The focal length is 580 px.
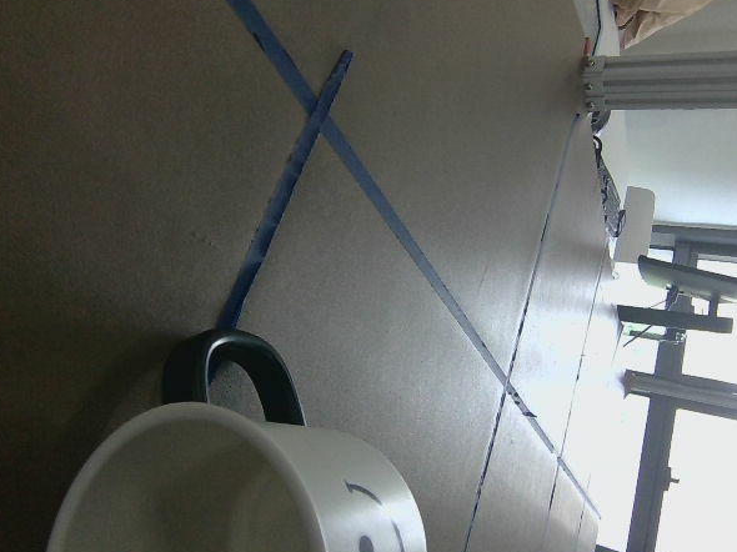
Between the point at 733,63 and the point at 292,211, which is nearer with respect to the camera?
the point at 292,211

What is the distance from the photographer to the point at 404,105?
335 millimetres

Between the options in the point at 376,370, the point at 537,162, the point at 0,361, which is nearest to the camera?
the point at 0,361

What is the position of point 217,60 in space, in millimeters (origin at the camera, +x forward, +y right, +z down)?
(212, -55, -79)

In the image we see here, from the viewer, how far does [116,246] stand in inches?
7.31

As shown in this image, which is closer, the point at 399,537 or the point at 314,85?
the point at 399,537

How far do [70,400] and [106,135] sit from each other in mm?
82

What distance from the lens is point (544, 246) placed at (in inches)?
25.15

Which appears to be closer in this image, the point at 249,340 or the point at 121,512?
the point at 121,512

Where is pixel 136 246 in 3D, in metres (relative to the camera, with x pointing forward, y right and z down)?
(0.192, -0.077, -0.010)

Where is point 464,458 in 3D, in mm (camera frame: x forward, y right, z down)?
(499, 82, 157)

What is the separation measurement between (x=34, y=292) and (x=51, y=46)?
2.71 inches

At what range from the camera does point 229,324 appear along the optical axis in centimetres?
23.3

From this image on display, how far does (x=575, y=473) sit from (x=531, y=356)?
45.9 cm

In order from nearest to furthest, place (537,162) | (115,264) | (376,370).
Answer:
(115,264), (376,370), (537,162)

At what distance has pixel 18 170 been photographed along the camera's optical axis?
15.7cm

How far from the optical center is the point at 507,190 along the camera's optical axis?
0.512 metres

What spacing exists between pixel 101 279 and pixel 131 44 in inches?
2.92

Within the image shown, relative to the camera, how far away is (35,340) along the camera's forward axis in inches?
6.57

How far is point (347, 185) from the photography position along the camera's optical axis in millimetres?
294

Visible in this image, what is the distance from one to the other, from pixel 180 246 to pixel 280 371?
6.4 cm

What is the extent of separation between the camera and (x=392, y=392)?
368 millimetres

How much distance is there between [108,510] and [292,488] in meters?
0.062
